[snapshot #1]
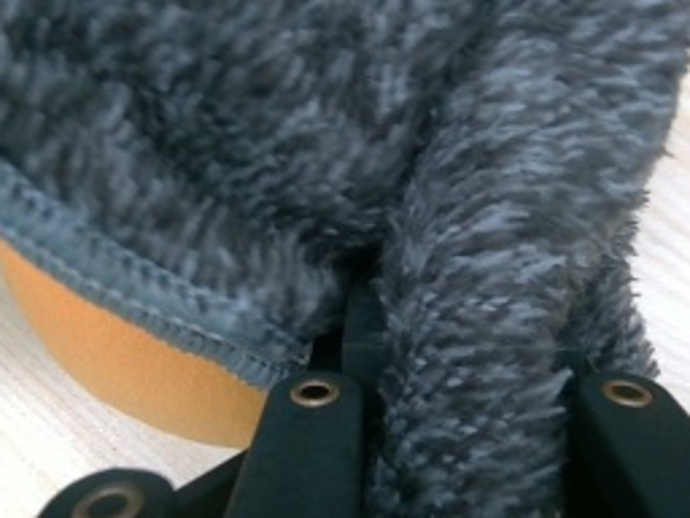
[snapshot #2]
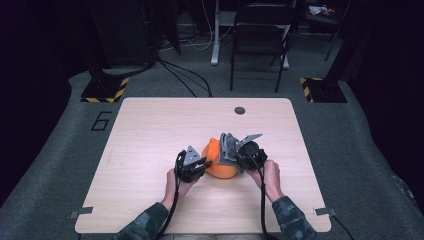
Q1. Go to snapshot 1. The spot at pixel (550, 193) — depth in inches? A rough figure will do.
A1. The distance from the camera to the spot at pixel (550, 193) is 3 in.

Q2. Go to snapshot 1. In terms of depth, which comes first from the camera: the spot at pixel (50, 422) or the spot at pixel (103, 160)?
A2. Checking the spot at pixel (50, 422) against the spot at pixel (103, 160), the one with less depth is the spot at pixel (103, 160).

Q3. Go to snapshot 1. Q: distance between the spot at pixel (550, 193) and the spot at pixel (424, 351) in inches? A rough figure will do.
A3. The Euclidean distance from the spot at pixel (550, 193) to the spot at pixel (424, 351) measures 1 in.

